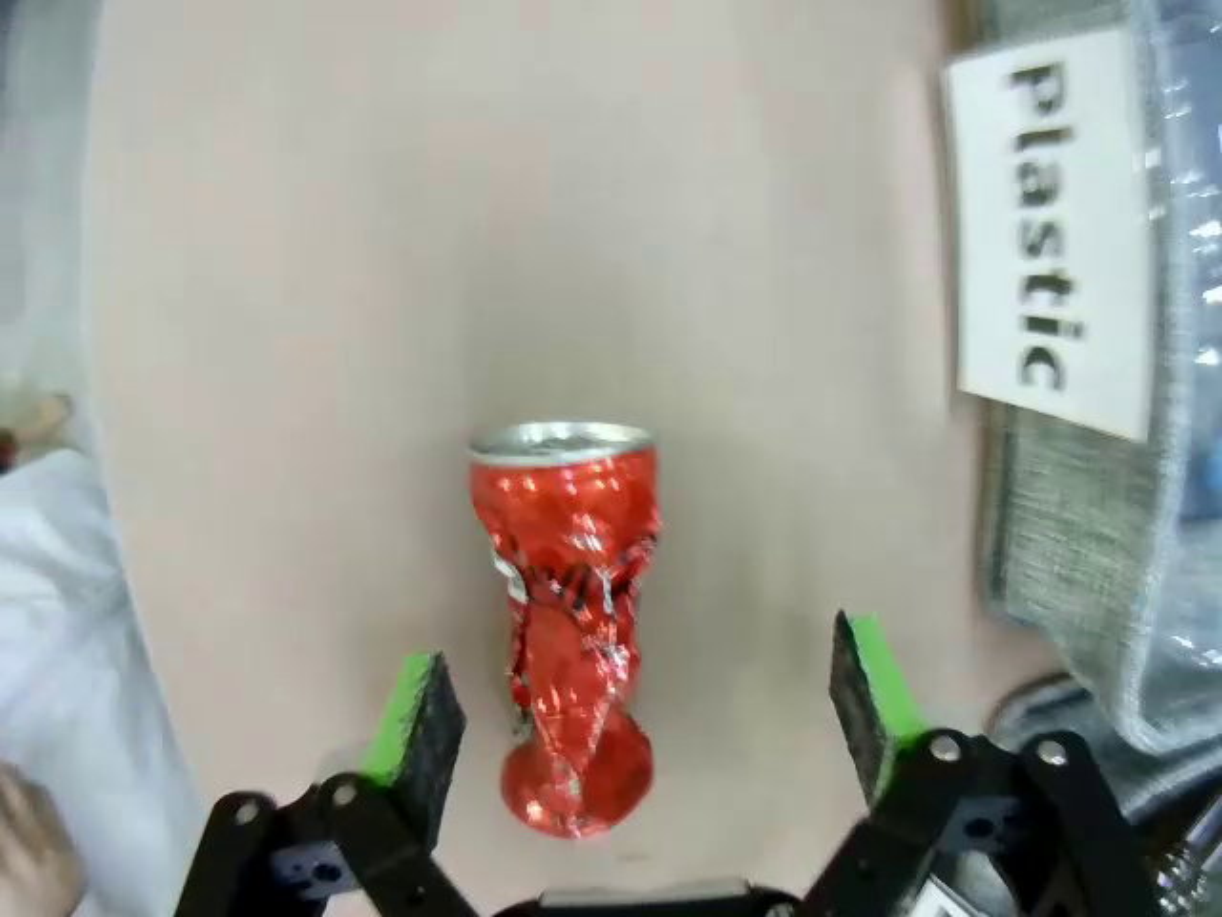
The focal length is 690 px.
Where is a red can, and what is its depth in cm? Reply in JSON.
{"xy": [562, 491], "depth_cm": 16.3}
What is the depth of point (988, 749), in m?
0.093
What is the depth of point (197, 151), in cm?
18.5
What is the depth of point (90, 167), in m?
0.182
